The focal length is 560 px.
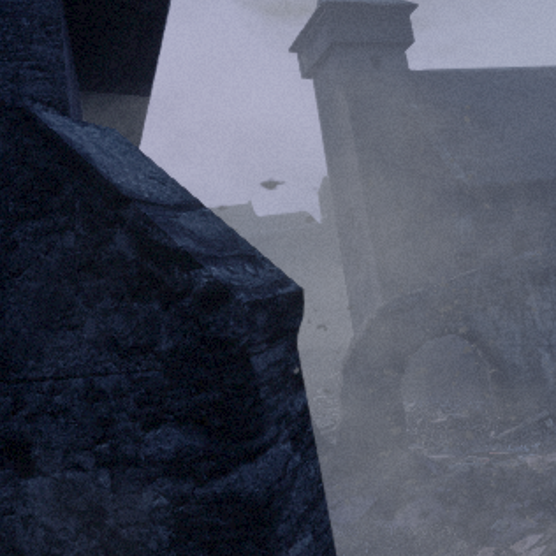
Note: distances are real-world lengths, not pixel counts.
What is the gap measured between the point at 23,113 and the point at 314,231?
45.0m

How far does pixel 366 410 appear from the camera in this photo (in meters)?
14.3

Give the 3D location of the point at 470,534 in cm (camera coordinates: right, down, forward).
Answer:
(336, 427, 1027)

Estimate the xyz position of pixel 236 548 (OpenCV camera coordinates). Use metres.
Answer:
(-0.16, 1.14, 2.74)

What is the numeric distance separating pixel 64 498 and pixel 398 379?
12.0 m

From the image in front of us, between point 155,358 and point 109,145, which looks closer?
point 155,358

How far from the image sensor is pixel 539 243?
19938 mm

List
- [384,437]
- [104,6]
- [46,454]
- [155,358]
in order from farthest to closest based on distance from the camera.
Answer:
[384,437], [104,6], [46,454], [155,358]

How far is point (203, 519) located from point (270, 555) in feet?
1.13

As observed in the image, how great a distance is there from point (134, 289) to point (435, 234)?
19.4 meters

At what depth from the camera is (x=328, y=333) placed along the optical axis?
136 feet

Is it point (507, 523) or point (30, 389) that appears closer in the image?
point (30, 389)

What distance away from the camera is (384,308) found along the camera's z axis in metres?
14.5

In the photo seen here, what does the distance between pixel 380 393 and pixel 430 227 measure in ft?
29.7

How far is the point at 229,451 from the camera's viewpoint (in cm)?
272

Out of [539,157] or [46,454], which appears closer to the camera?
[46,454]

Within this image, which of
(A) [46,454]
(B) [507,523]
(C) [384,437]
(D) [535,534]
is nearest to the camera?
(A) [46,454]

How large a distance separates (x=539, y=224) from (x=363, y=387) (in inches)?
415

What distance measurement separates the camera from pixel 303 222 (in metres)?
60.1

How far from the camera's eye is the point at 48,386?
10.3 ft

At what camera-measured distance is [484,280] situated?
14.9 metres

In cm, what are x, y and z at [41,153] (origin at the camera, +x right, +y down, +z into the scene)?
(-125, -69, 308)

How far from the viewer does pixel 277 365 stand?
9.80 feet
